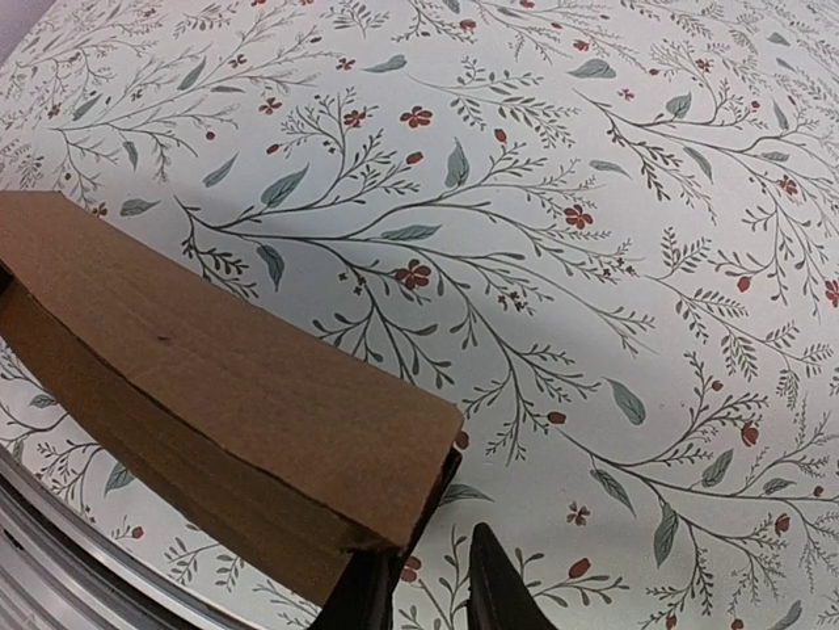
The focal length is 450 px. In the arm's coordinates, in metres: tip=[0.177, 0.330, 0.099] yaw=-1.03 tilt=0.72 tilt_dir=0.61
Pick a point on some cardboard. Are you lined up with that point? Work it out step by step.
Cardboard: pixel (292, 449)
Spot straight below the gripper: (438, 496)
Gap right in the image ~ -0.022 m
Gap up in the image ~ 0.023 m
Image right, in the arm's axes = (cos(yaw), sin(yaw)) = (cos(-1.03), sin(-1.03)) = (0.515, -0.857)
Image up, in the arm's axes = (-sin(yaw), cos(yaw)) = (0.857, 0.515)
Move = gap right * image right + gap up * image up = -0.022 * (0.515, -0.857) + 0.023 * (0.857, 0.515) = (0.008, 0.031) m
Target = tip + move = (0.177, 0.330) + (0.008, 0.031) = (0.185, 0.361) m
Length of the move = sqrt(0.008**2 + 0.031**2) = 0.032 m
Lined up (within 0.02 m)? 0.032 >= 0.02, so no
